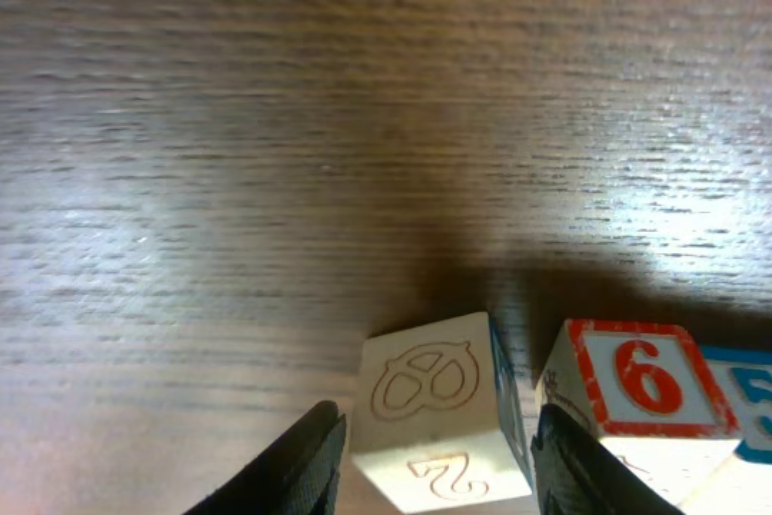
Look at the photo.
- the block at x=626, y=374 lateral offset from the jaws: 3.9 centimeters to the right
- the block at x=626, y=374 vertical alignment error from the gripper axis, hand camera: 1.0 centimeters up
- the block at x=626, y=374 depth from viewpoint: 9.4 centimeters
